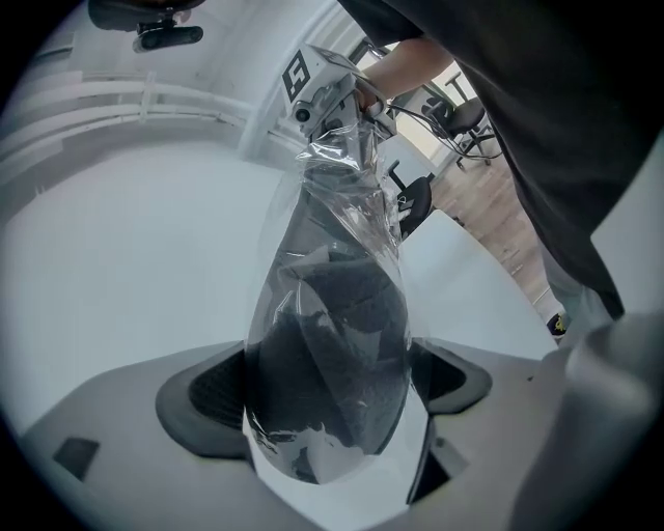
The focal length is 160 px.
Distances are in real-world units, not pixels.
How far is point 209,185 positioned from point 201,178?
0.098m

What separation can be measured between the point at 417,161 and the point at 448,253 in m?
2.164

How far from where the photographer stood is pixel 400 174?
70.27 inches

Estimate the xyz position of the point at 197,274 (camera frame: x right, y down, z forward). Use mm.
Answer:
(-479, 30, 459)

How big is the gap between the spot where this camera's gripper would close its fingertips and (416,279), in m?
0.340

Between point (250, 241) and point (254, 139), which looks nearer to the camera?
point (250, 241)

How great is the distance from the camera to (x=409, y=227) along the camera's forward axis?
1.112m

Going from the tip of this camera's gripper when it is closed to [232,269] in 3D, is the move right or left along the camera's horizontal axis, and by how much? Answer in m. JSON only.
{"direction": "left", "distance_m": 0.401}

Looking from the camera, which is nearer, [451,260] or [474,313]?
[474,313]

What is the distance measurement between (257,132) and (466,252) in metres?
2.010

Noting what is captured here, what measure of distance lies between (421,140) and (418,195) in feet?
4.683

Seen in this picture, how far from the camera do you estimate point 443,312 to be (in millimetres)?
267

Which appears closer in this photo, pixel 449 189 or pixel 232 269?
pixel 232 269

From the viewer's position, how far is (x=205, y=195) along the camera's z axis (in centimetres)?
71.8

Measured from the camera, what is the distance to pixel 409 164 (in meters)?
1.744

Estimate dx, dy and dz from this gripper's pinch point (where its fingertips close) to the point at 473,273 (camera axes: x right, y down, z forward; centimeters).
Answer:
(27.2, -3.9, 13.8)

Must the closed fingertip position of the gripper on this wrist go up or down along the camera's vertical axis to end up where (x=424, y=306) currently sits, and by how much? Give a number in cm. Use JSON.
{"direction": "down", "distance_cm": 3.8}

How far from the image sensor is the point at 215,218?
2.178ft

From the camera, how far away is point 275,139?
1.477 m

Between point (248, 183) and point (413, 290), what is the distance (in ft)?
4.369

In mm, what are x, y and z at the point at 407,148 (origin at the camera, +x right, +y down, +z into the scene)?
(994, -1554, 1670)

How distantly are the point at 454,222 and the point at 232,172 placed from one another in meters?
1.495

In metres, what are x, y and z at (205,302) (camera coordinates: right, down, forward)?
(-0.413, 0.119, 0.425)

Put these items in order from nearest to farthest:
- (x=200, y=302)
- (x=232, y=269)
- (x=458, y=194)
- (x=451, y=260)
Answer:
(x=451, y=260)
(x=200, y=302)
(x=232, y=269)
(x=458, y=194)

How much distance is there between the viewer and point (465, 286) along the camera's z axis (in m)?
0.253

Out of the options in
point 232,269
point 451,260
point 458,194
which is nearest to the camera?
point 451,260

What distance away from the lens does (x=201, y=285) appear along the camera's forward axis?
0.447 metres
